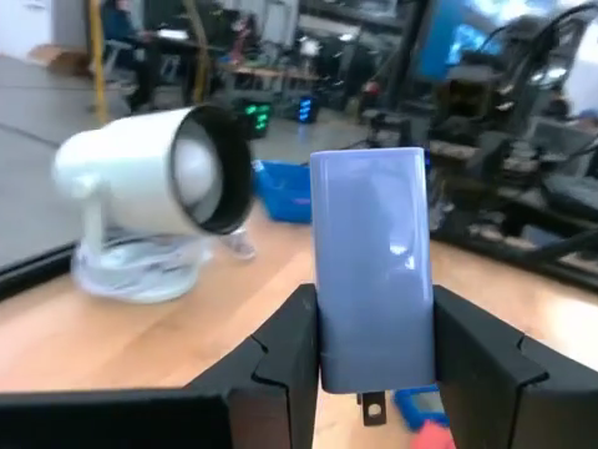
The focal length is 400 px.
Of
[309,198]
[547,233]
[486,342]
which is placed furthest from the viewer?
[547,233]

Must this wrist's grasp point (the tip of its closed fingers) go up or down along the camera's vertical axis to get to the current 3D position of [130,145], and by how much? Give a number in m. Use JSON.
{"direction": "up", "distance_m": 0.080}

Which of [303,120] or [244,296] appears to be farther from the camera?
[303,120]

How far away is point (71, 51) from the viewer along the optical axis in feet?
16.702

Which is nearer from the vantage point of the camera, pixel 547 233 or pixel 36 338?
pixel 36 338

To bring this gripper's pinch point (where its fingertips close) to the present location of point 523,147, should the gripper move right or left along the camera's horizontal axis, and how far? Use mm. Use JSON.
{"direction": "right", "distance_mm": 214}

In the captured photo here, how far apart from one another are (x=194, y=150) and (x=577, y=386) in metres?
0.324

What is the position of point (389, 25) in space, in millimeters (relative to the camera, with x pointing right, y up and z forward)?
(1016, 2226, 4456)

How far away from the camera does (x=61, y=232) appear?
2.112 meters

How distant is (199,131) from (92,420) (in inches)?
13.84

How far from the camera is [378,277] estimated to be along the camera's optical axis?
3.41 inches

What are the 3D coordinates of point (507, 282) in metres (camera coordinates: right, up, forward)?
(0.320, -0.089, 0.591)

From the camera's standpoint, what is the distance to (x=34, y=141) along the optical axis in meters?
3.241

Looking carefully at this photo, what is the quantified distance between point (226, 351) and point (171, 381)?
5.2cm

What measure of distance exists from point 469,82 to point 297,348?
16.47 inches

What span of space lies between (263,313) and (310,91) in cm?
461.2

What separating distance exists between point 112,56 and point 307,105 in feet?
6.649

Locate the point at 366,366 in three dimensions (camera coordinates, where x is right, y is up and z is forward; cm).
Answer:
(1.5, -3.1, 8.7)

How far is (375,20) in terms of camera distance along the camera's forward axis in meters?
4.442

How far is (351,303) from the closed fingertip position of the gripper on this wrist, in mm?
23

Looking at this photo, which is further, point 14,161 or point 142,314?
point 14,161

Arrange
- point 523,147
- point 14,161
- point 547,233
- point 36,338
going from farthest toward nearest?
point 14,161, point 547,233, point 523,147, point 36,338

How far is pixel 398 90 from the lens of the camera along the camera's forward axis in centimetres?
115.9

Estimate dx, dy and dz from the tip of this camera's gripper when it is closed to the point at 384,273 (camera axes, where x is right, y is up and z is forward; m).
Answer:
(-0.001, 0.010, -0.021)

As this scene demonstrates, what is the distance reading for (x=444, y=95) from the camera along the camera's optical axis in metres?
0.436

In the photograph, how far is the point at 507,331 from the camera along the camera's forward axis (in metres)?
0.072

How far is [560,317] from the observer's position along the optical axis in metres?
0.516
